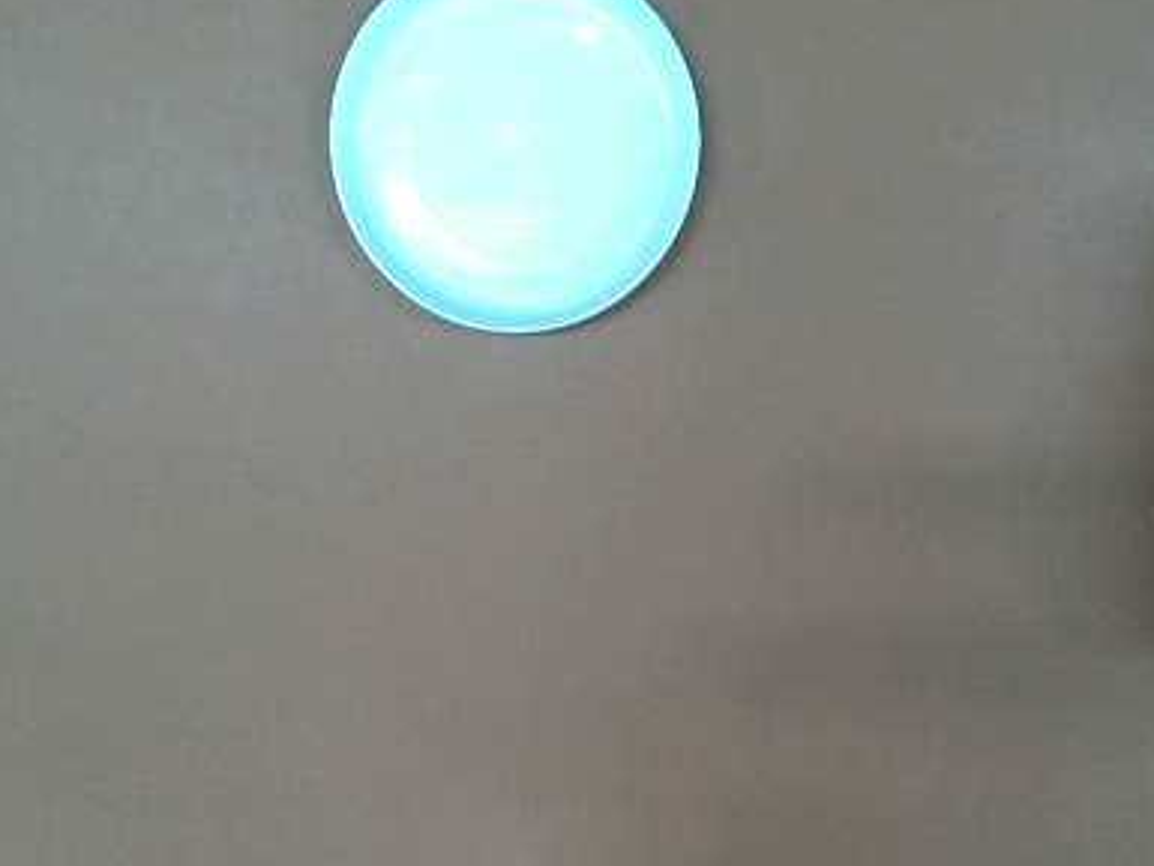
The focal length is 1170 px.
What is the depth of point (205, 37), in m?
0.586
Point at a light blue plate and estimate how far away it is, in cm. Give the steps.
Location: (514, 103)
Endpoints: (331, 137), (699, 137)
Size in pixels = 699 - 331 = 368 px
Real size ≈ 18.4 cm
Distance from the camera = focal length * real size / size in pixels = 1170 * 18.4 / 368 = 58.5 cm
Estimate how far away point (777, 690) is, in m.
0.649
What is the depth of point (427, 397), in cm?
62.0
